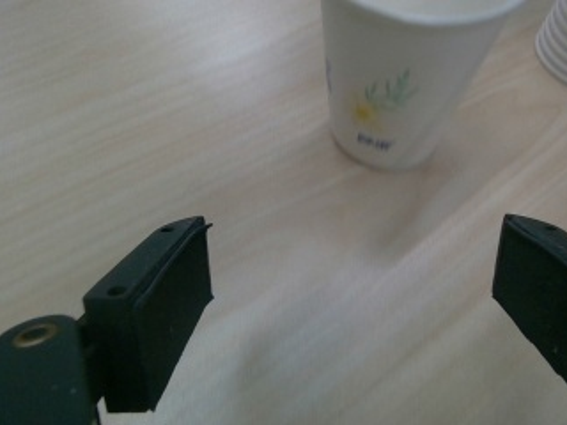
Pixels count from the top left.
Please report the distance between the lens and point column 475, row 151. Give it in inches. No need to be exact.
7 in
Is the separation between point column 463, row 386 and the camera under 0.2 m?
yes
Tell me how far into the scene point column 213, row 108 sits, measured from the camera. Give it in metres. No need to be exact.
0.20 m
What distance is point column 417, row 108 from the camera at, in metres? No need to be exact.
0.14 m
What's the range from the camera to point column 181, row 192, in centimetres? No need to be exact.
18 cm
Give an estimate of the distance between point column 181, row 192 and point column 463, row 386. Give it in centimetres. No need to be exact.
14 cm
